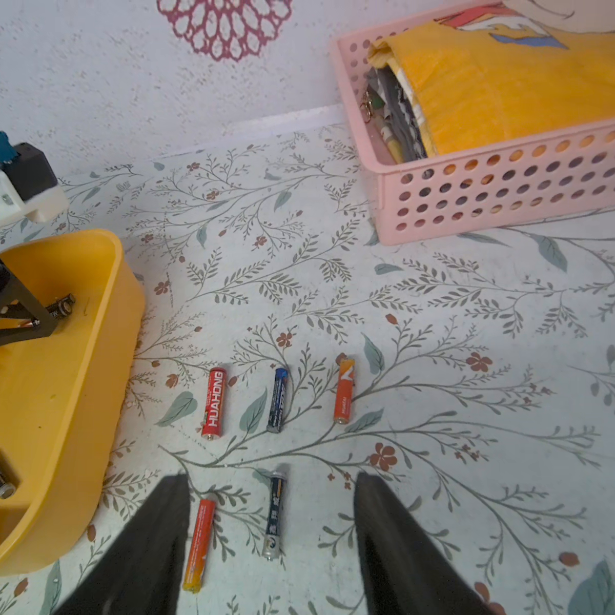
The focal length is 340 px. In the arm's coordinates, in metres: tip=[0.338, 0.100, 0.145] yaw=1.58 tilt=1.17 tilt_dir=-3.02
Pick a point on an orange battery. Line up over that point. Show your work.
Orange battery: pixel (345, 391)
Going straight down, the gripper lands at: (328, 553)
Offset right in the image ≈ 0.022 m
Offset up in the image ≈ 0.085 m
Image right, in the arm's axes = (cos(yaw), sin(yaw)) = (cos(1.58), sin(1.58)) = (-0.009, 1.000)
Image up, in the arm's axes = (-sin(yaw), cos(yaw)) = (-1.000, -0.009)
Move = offset right × image right + offset up × image up = 0.022 × (-0.009, 1.000) + 0.085 × (-1.000, -0.009) = (-0.085, 0.021) m
Target = tip + move = (0.338, 0.100) + (-0.085, 0.021) = (0.253, 0.121) m
Distance to move = √((-0.085)² + 0.021²) = 0.088 m
Already lined up (within 0.02 m)? 0.088 ≥ 0.02, so no
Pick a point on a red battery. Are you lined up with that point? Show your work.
Red battery: pixel (214, 402)
Going straight down, the gripper lands at: (328, 553)
Offset right in the image ≈ -0.072 m
Offset up in the image ≈ 0.084 m
Image right, in the arm's axes = (cos(yaw), sin(yaw)) = (cos(1.58), sin(1.58)) = (-0.009, 1.000)
Image up, in the arm's axes = (-sin(yaw), cos(yaw)) = (-1.000, -0.009)
Move = offset right × image right + offset up × image up = -0.072 × (-0.009, 1.000) + 0.084 × (-1.000, -0.009) = (-0.083, -0.073) m
Target = tip + move = (0.338, 0.100) + (-0.083, -0.073) = (0.255, 0.027) m
Distance to move = √((-0.083)² + (-0.073)²) = 0.111 m
Lined up (within 0.02 m)? 0.111 ≥ 0.02, so no
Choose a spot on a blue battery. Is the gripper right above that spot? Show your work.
Blue battery: pixel (278, 400)
Going straight down, the gripper lands at: (328, 553)
Offset right in the image ≈ -0.025 m
Offset up in the image ≈ 0.082 m
Image right, in the arm's axes = (cos(yaw), sin(yaw)) = (cos(1.58), sin(1.58)) = (-0.009, 1.000)
Image up, in the arm's axes = (-sin(yaw), cos(yaw)) = (-1.000, -0.009)
Move = offset right × image right + offset up × image up = -0.025 × (-0.009, 1.000) + 0.082 × (-1.000, -0.009) = (-0.082, -0.026) m
Target = tip + move = (0.338, 0.100) + (-0.082, -0.026) = (0.256, 0.074) m
Distance to move = √((-0.082)² + (-0.026)²) = 0.086 m
Lined up (within 0.02 m)? 0.086 ≥ 0.02, so no
